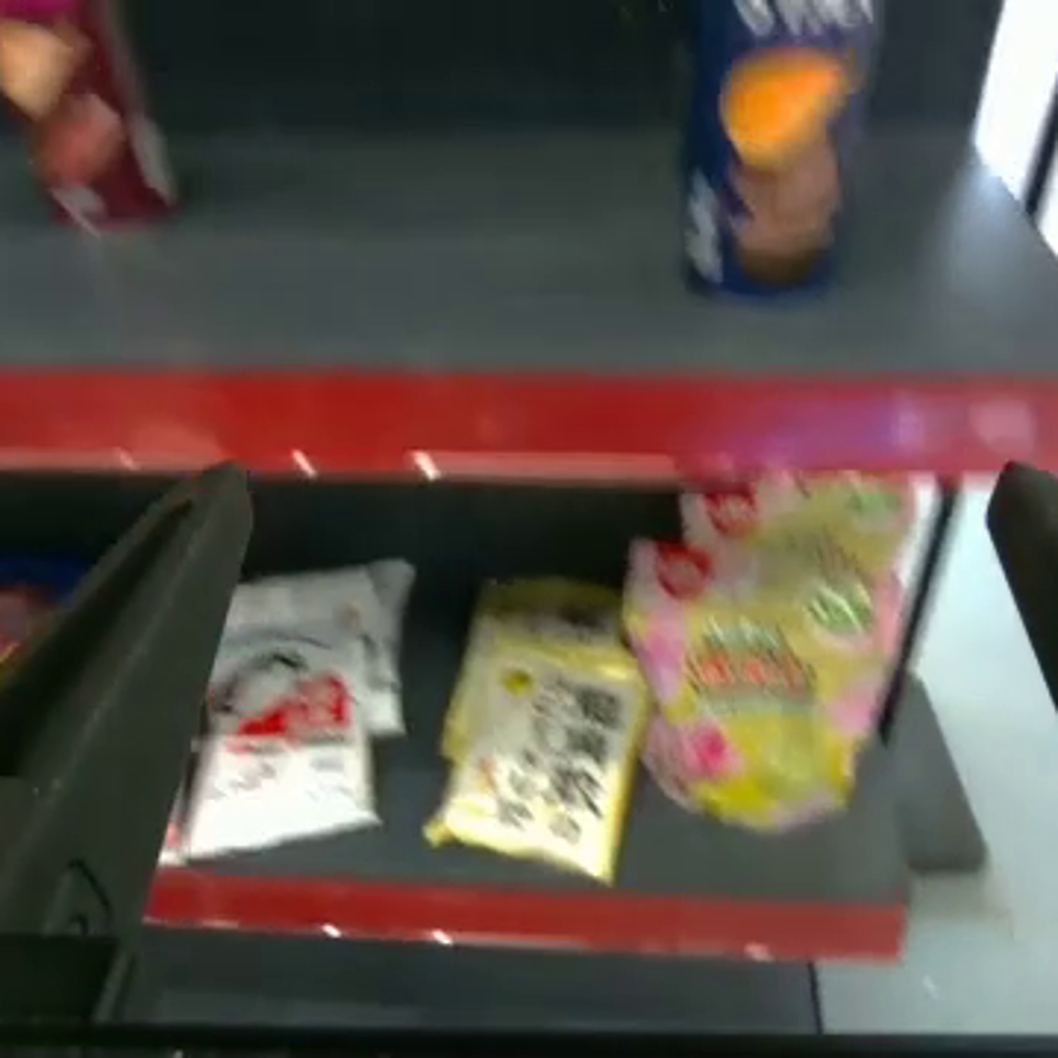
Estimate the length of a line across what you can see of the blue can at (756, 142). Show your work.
Real size ≈ 6.4 cm
Opposite edges: (684, 135), (851, 153)
Apparent size = √((851 − 684)² + (153 − 135)²) = 168 px
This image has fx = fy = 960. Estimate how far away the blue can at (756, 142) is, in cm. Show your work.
Depth = focal length × real size ÷ apparent size = 960 × 6.4 ÷ 168 = 36.6 cm
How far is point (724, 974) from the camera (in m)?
1.009
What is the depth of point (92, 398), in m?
0.393
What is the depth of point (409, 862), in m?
0.674
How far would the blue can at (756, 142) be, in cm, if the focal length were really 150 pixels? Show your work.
Depth = focal length × real size ÷ apparent size = 150 × 6.4 ÷ 168 = 5.7 cm
